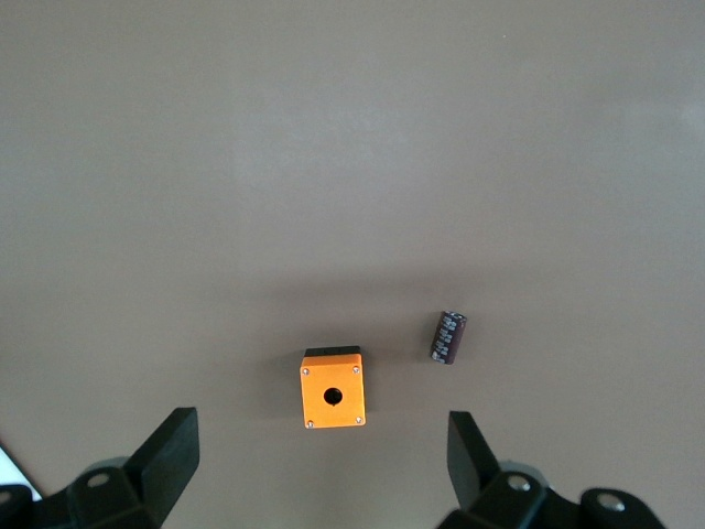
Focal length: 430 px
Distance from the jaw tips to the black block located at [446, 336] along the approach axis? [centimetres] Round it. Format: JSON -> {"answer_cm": 35}
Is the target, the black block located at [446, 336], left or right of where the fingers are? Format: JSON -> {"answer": "right"}
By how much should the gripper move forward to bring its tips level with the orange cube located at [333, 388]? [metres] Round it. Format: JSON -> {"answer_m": 0.33}
